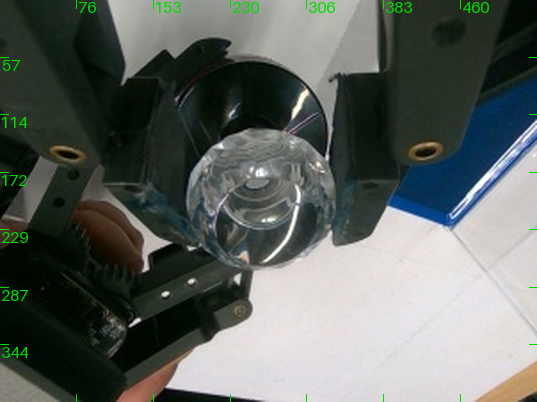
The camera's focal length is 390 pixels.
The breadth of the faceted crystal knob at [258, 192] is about 36 mm.
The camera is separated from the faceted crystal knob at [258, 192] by 93 mm.
